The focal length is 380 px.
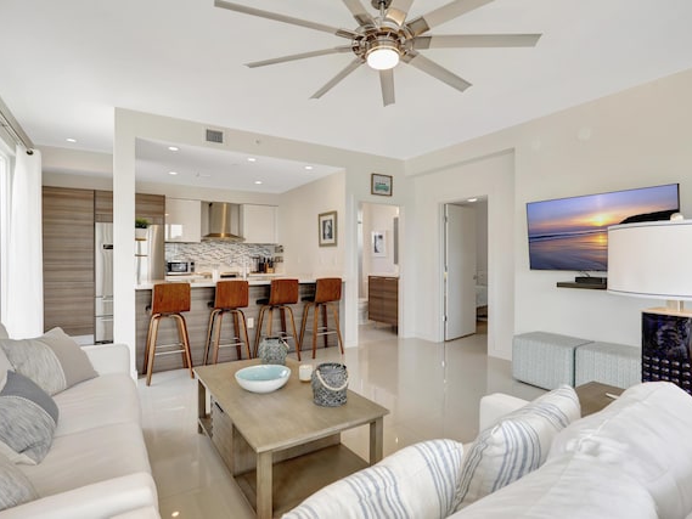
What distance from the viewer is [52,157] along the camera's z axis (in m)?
4.94

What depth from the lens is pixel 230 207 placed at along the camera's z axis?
22.2 feet

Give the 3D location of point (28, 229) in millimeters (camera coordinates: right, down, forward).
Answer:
(-3566, -341, 4233)

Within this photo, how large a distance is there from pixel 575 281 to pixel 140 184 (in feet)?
20.7

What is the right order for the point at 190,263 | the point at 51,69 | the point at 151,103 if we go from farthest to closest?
the point at 190,263
the point at 151,103
the point at 51,69

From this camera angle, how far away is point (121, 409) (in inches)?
74.4

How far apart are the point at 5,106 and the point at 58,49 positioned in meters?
1.60

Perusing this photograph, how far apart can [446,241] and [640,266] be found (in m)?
4.16

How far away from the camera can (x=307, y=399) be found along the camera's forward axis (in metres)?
1.96

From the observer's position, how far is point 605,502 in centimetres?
53

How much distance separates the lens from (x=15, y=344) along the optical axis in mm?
1896

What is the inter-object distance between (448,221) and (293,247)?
9.16ft

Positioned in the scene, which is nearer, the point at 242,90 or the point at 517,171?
the point at 242,90

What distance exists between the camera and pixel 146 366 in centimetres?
389

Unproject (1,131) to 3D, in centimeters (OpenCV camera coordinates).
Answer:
(-333, -124, 365)

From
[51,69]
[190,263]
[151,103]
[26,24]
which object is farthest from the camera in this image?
[190,263]

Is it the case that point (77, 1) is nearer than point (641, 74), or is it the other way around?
point (77, 1)

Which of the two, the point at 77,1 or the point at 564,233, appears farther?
the point at 564,233

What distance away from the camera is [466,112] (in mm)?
3709

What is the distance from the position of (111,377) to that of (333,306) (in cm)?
284

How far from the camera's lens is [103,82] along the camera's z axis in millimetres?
3096

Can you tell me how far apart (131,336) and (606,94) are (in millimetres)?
4884

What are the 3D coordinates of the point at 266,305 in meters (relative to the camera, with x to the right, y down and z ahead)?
(-0.93, 0.54, 4.42)
